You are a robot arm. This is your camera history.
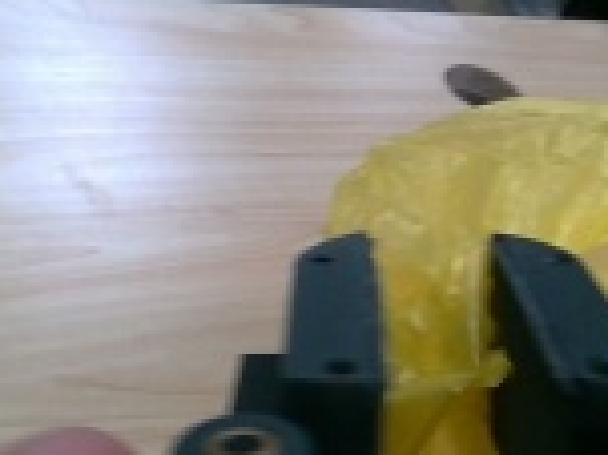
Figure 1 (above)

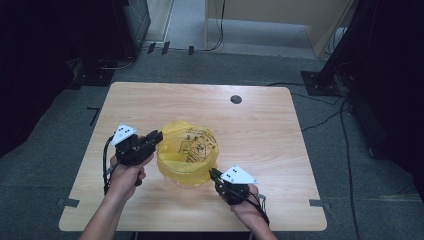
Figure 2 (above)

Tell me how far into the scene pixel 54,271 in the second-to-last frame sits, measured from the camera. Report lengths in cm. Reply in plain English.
It's roughly 31.6 cm from the lens.
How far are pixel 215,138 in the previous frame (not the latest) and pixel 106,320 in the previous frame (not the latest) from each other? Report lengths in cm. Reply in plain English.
Roughly 12.1 cm.
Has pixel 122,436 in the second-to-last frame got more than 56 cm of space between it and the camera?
No.
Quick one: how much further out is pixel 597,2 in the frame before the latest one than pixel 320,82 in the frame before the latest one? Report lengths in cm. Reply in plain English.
Pixel 597,2 in the frame before the latest one is farther by 112.9 cm.
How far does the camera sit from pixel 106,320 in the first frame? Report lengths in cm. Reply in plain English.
Maybe 30.5 cm.
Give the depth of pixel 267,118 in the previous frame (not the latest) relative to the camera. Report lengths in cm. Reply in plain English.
Estimated at 42.2 cm.
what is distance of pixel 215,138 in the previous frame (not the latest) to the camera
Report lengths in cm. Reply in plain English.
39.9 cm from the camera.
